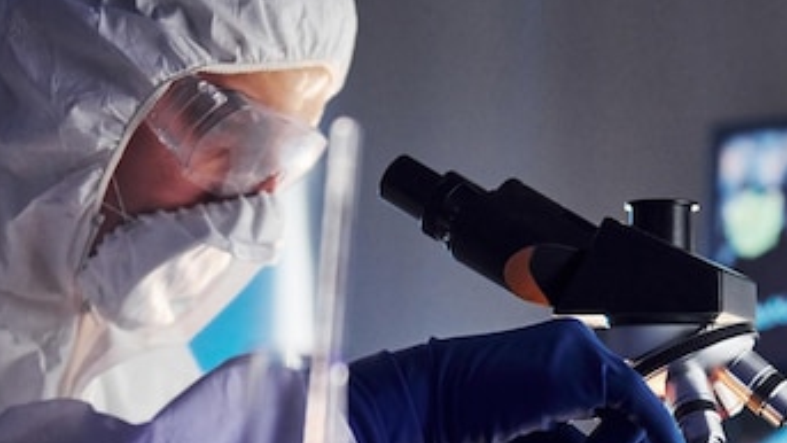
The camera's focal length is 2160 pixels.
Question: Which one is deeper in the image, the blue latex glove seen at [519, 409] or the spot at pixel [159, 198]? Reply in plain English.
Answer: Looking at the spot at pixel [159, 198] and the blue latex glove seen at [519, 409], the one further back is the spot at pixel [159, 198].

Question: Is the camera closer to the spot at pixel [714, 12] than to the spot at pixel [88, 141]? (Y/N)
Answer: N

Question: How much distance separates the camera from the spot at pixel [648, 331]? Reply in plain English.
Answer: The estimated depth of the spot at pixel [648, 331] from the camera is 1.08 m.

